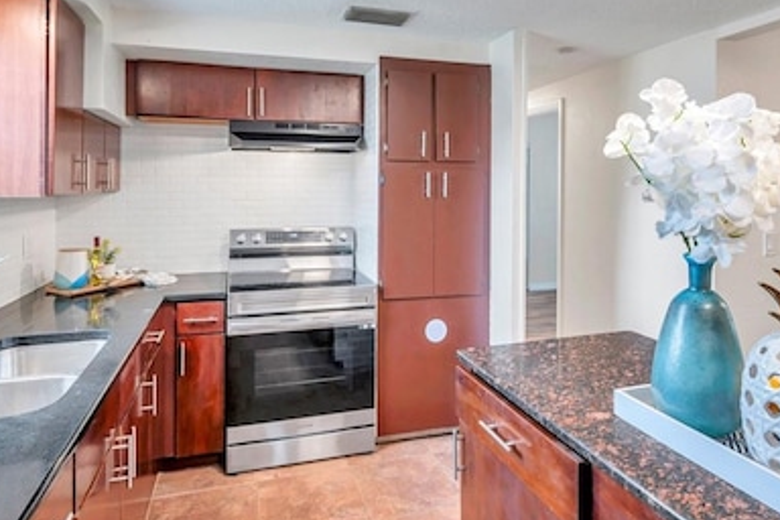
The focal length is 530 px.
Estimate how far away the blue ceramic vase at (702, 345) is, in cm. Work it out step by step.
Opposite edges: (711, 260), (704, 435)
Actual span ≈ 35.8 cm
Span in pixels = √((711 − 704)² + (435 − 260)²) = 175 px
Distance = focal length × actual span / span in pixels = 530 × 35.8 / 175 = 108.4 cm
